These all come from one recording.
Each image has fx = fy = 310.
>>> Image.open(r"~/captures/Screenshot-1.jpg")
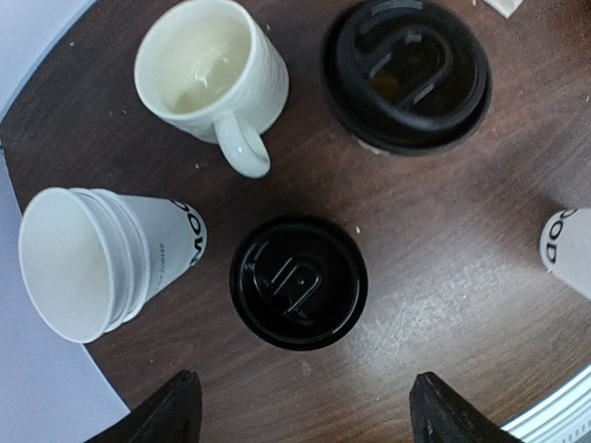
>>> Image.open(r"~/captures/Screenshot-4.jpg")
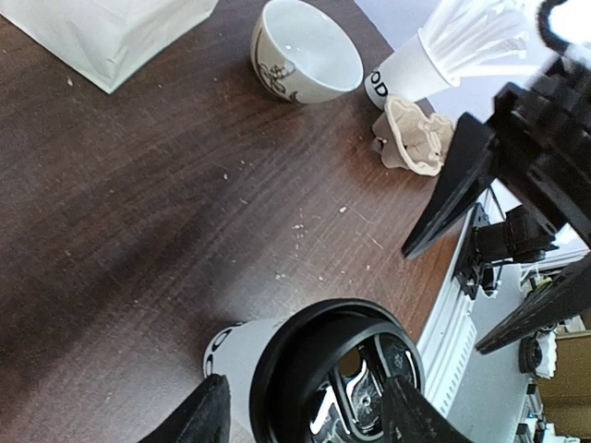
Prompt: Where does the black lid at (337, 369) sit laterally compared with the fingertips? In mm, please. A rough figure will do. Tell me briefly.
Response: 11 millimeters right, approximately.

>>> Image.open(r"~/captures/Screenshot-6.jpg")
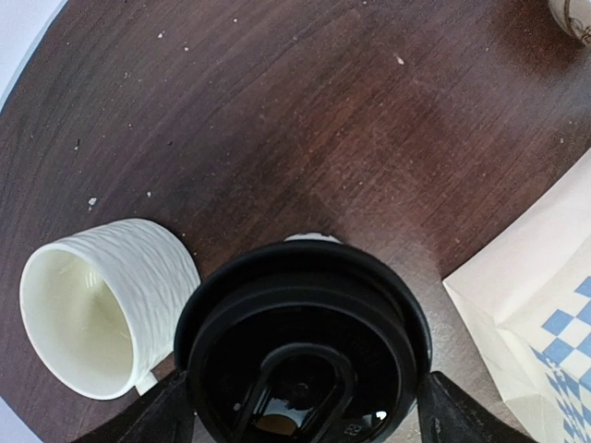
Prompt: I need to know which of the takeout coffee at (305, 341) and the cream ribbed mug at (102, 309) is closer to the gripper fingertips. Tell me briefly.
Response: closer: the takeout coffee

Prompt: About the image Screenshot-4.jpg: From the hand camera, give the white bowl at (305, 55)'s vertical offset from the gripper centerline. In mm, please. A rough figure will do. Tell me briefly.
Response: I'd say 135 millimeters up.

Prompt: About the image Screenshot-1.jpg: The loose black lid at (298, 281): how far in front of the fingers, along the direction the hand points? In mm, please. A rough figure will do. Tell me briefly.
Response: The loose black lid at (298, 281) is 114 millimeters ahead.

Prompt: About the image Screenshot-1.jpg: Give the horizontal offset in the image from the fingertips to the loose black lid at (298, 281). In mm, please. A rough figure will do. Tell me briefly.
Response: Looks like 6 millimeters left.

